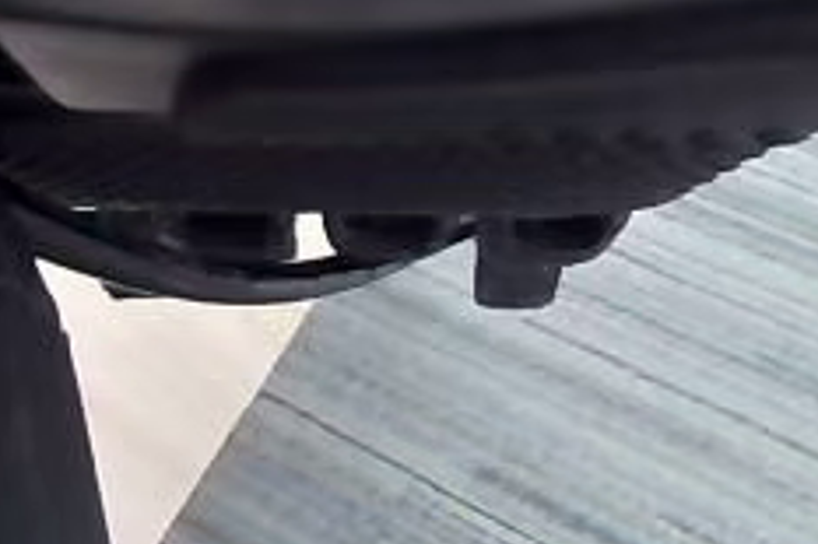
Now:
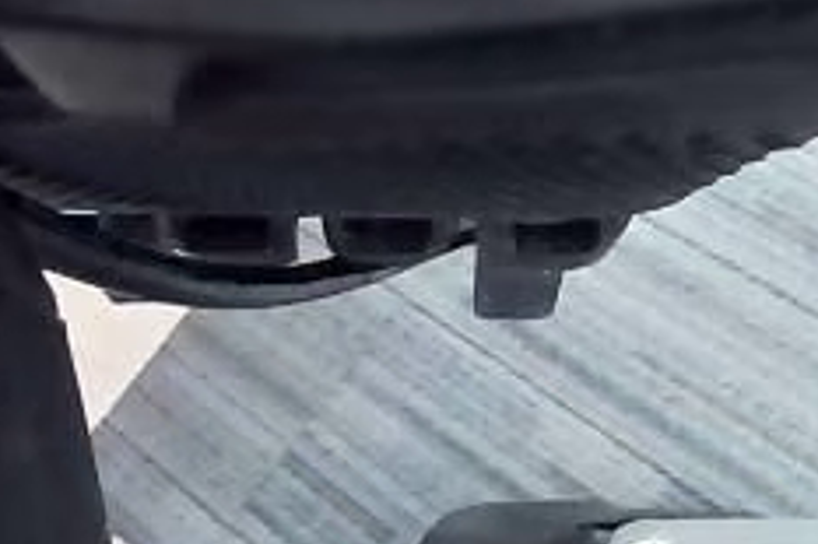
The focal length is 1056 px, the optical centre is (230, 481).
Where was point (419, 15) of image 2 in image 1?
on the gripper
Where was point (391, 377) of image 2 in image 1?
out of view
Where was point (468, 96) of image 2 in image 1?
on the gripper
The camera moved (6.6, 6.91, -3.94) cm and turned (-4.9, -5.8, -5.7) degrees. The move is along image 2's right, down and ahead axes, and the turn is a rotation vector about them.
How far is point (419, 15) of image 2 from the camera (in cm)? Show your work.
In image 1: it moves with the camera, so can't triangulate
Estimated depth ≈ 4.8 cm
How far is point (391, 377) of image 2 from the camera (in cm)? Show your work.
In image 1: out of view, so can't triangulate
Estimated depth ≈ 62.9 cm
